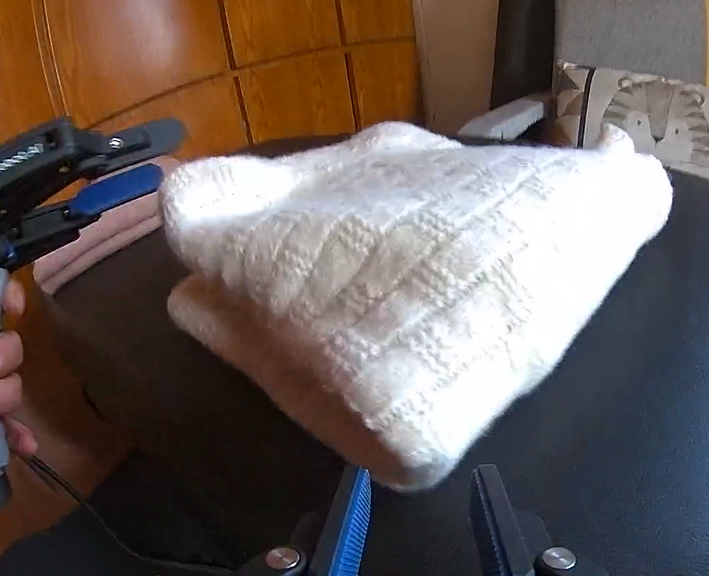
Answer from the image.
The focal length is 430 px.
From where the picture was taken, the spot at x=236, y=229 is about 19.3 cm away.
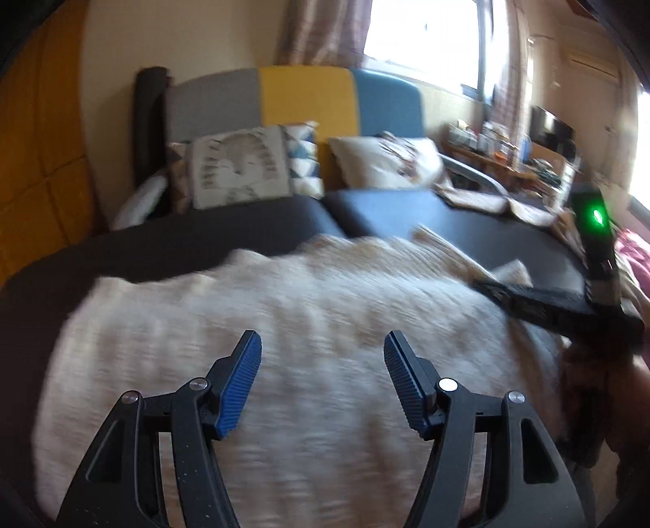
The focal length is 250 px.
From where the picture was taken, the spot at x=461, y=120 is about 127.0 cm away.
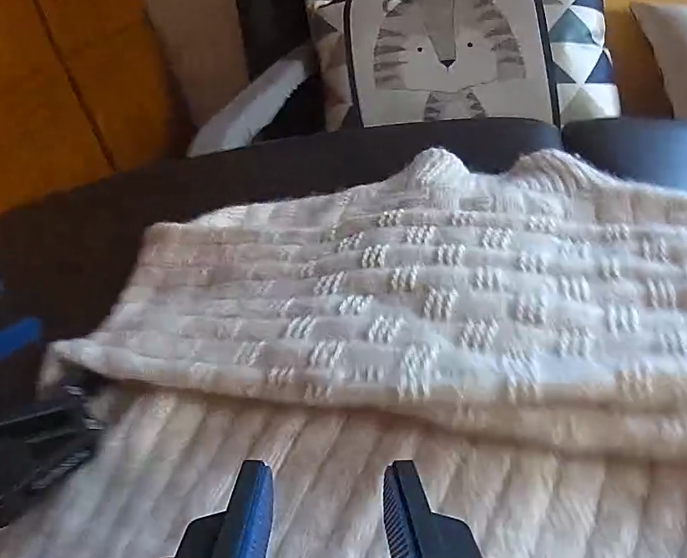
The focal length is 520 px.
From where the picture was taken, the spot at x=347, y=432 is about 18.9 cm away.
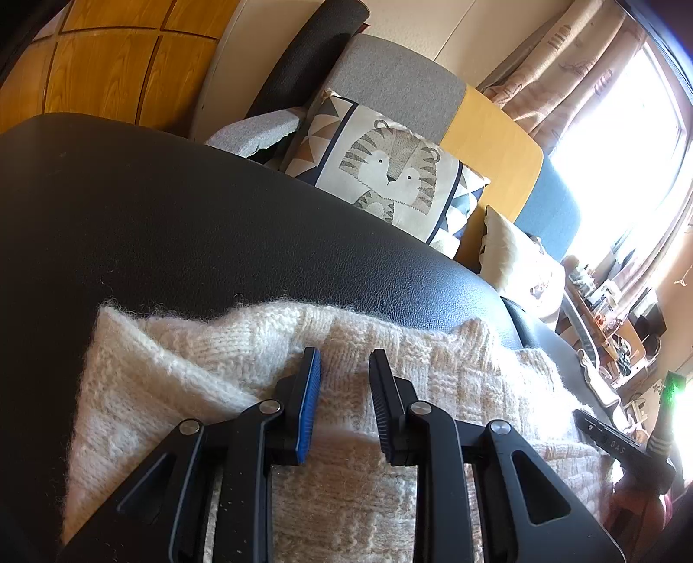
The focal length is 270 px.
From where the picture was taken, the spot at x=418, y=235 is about 64.3 cm away.
